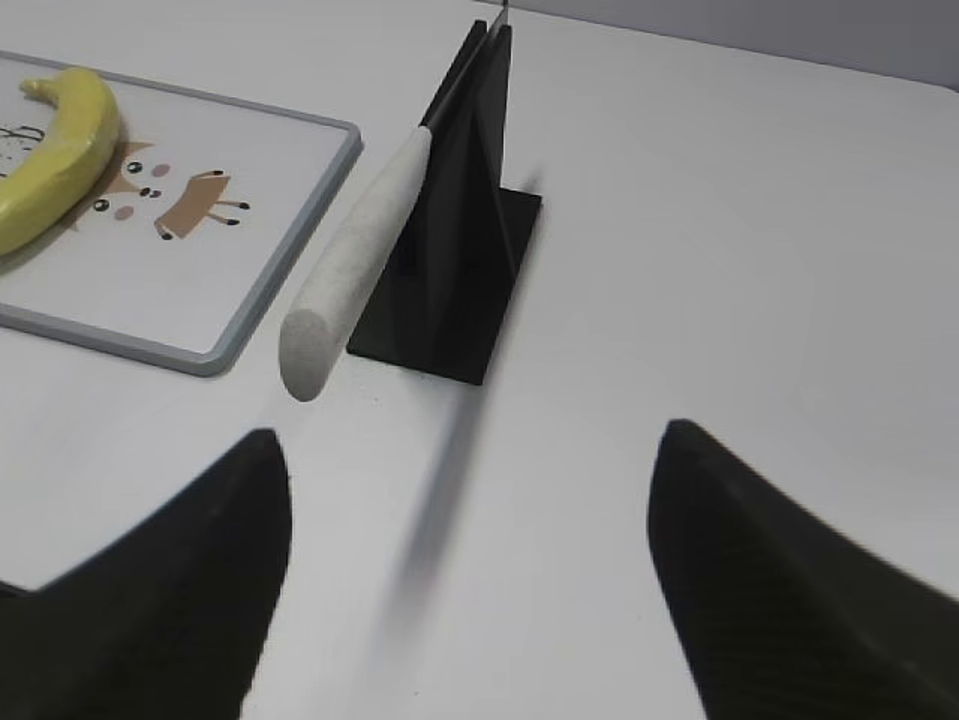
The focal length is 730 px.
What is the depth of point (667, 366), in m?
0.399
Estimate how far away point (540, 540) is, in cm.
33.8
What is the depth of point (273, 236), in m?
0.446
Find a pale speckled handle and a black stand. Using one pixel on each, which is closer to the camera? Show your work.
Pale speckled handle: pixel (324, 314), depth ≈ 23.1 cm
Black stand: pixel (435, 314), depth ≈ 37.9 cm
Depths: 23.1 < 37.9
Closer: pale speckled handle
